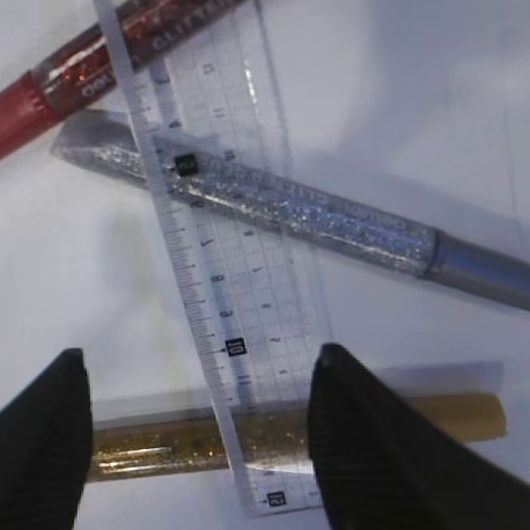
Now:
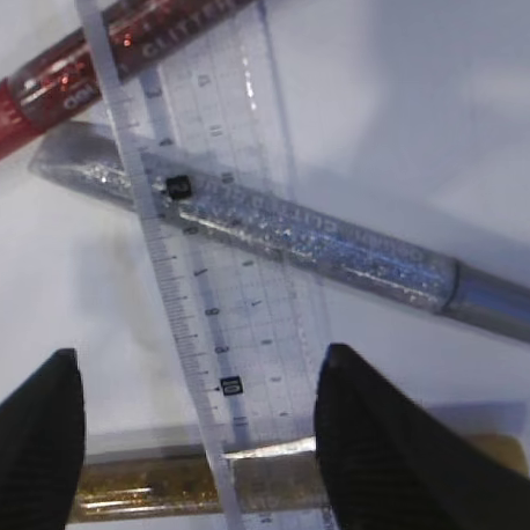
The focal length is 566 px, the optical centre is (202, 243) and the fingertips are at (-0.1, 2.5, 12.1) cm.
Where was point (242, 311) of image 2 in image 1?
[244, 277]
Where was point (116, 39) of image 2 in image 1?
[129, 33]
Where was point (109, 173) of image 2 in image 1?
[123, 154]
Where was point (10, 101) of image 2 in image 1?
[35, 90]
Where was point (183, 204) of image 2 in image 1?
[190, 180]
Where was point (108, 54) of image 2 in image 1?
[122, 47]
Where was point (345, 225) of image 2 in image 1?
[335, 198]
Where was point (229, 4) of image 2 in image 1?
[229, 0]
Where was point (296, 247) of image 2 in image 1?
[292, 218]
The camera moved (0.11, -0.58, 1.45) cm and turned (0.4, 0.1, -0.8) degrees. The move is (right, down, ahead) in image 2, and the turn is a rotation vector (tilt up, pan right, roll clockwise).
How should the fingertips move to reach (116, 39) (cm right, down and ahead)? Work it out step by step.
Match in image 1: (129, 33)
Lens distortion: small
With the camera's turn undone = (129, 33) rotated by (-0.4, -0.1, 0.8) degrees = (131, 36)
Parallax in x = 131 - 116 = 15 px
Pixels from centre = 131 - 202 = -71 px
Depth = (focal length * move right - pixels from centre * move ahead) / parallax = (566 * 0.11 - (-71) * 1.45) / 15 = (62.26 - (-102.95)) / 15 = 165.21 / 15 = 11.0 cm
Right of the camera = (x - centre x) * depth / focal length = (116 - 202) * 11.0 / 566 = -1.7 cm
Down from the camera = (y - centre y) * depth / focal length = (39 - 243) * 11.0 / 566 = -4.0 cm
From the fingertips = (right, down, depth) - fingertips = (-1.7, -4.0, 11.0) - (-0.1, 2.5, 12.1) = (-1.6, -6.5, -1.1) cm
Between the fingers? no
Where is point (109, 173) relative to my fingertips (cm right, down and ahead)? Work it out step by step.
Match in image 1: (123, 154)
Lens distortion: small
With the camera's turn undone = (123, 154) rotated by (-0.4, -0.1, 0.8) degrees = (123, 157)
Parallax in y = 157 - 173 = -16 px
Pixels from centre = 157 - 243 = -86 px
Depth = (focal length * move down - pixels from centre * move ahead) / parallax = (566 * (-0.58) - (-86) * 1.45) / (-16) = (-328.28 - (-124.7)) / (-16) = -203.58 / (-16) = 12.7 cm
Right of the camera = (x - centre x) * depth / focal length = (109 - 202) * 12.7 / 566 = -2.1 cm
Down from the camera = (y - centre y) * depth / focal length = (173 - 243) * 12.7 / 566 = -1.6 cm
From the fingertips = (right, down, depth) - fingertips = (-2.1, -1.6, 12.7) - (-0.1, 2.5, 12.1) = (-2.0, -4.1, 0.6) cm
Between the fingers? no
